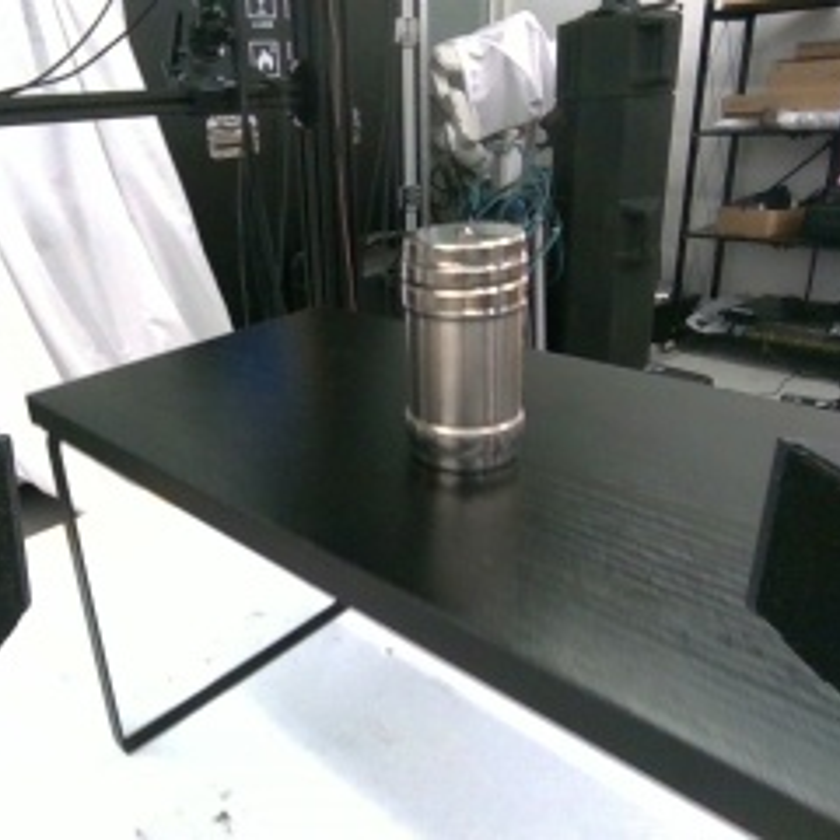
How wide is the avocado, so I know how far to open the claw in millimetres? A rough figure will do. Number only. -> avocado not found
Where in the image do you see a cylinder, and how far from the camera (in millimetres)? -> [467, 348], 248 mm
